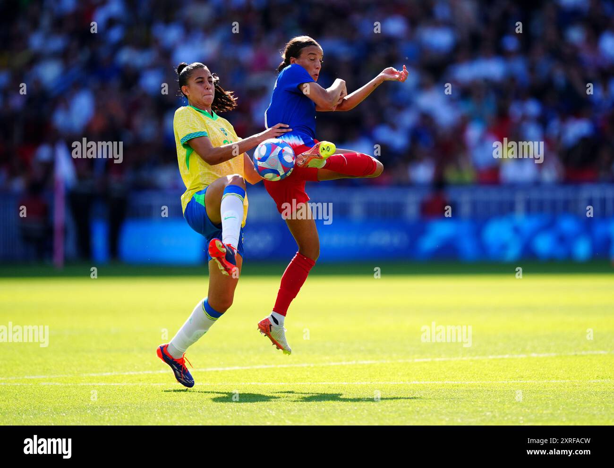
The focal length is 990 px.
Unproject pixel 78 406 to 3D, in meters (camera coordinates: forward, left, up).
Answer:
(6.41, 1.49, -1.12)

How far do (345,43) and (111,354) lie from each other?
709 inches

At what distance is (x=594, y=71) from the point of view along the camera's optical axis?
24781 mm

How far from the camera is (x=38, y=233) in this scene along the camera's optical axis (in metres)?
23.4

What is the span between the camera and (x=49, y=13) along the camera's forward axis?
92.5 ft

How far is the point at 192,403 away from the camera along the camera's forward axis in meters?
6.57

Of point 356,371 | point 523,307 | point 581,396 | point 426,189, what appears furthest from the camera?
point 426,189

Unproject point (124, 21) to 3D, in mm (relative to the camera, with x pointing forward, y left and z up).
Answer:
(27375, 5059, 5899)

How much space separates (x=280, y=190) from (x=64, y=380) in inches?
91.1

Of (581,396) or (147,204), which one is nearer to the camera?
(581,396)

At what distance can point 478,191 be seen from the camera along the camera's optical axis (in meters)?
22.3

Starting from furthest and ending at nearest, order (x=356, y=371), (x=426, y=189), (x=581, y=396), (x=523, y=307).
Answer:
(x=426, y=189) > (x=523, y=307) > (x=356, y=371) > (x=581, y=396)

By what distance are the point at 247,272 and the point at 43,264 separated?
570cm

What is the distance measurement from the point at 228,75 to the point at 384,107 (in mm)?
4140

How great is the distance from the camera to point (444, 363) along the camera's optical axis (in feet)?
27.3

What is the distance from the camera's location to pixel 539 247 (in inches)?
870

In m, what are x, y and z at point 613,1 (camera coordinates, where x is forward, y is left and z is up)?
(26.28, -8.18, 6.22)

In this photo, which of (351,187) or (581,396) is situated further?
(351,187)

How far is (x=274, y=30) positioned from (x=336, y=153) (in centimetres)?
1924

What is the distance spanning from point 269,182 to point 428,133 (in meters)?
16.5

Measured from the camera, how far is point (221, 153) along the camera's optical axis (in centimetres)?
741

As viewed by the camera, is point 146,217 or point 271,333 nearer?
point 271,333

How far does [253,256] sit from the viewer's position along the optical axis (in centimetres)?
2300
